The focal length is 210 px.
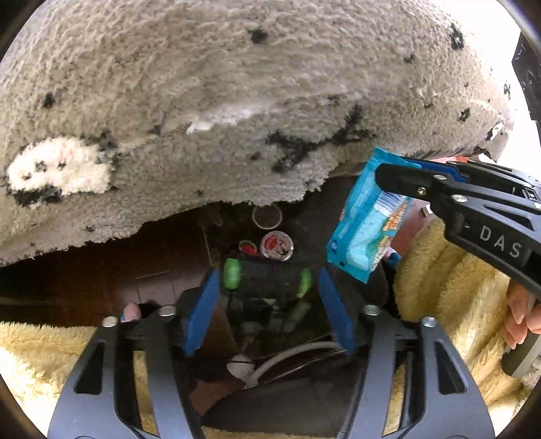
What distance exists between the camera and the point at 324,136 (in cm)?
14.1

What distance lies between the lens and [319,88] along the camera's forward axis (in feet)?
0.323

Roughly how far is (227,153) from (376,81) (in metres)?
0.109

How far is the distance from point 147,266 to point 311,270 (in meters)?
0.427

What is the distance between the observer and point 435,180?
0.081 m

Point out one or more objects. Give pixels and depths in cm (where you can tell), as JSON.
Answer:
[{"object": "shaggy grey rug", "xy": [237, 101], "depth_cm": 9.3}, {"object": "round printed lid", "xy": [276, 246]}, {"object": "white cable", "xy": [287, 353]}, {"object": "clear ring", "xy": [267, 216]}]

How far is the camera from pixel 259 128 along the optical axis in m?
0.116

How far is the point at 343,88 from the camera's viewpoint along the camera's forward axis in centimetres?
10.1

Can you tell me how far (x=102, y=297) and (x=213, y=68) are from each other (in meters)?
0.556

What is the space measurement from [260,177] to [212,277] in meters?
0.088

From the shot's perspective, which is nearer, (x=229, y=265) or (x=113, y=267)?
(x=229, y=265)

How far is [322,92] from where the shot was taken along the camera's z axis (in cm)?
10.2

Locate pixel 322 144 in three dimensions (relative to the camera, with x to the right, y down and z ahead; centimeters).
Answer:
(3.9, -5.6, 14.9)

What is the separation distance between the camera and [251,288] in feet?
0.362

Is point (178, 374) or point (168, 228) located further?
point (168, 228)

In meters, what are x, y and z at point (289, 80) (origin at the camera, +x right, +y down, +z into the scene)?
(0.010, -0.070, 0.090)

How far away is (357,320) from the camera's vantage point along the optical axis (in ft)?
0.226

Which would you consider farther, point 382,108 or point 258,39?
point 382,108
